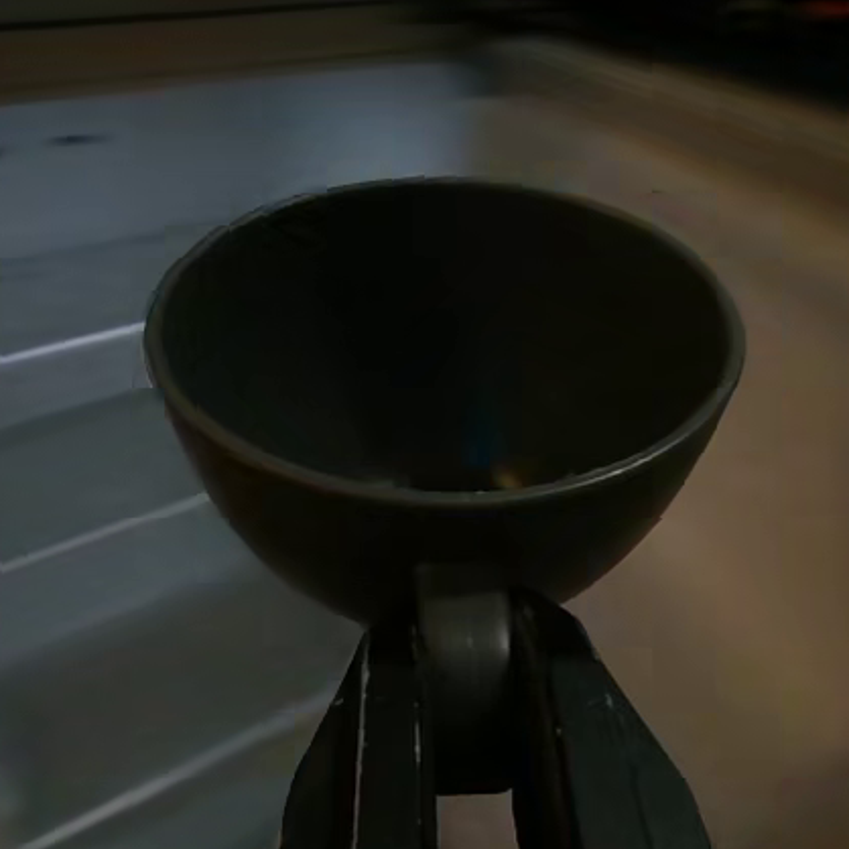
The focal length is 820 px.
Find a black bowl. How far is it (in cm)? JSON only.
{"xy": [413, 374], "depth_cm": 17.1}
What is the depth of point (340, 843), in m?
0.070
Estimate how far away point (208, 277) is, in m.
0.132
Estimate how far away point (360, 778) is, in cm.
7.4
